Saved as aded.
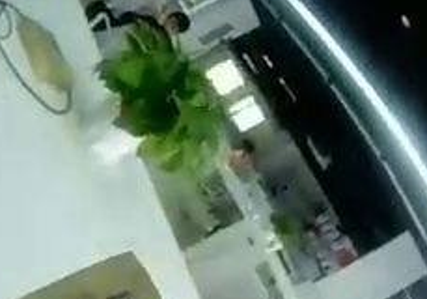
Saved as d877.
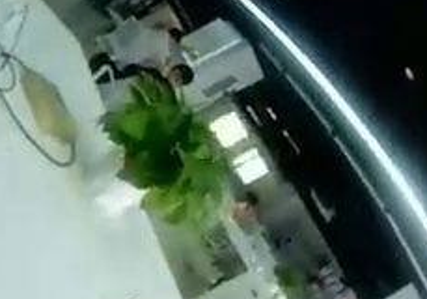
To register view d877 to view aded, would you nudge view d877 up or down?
up
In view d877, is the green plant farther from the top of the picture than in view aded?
yes
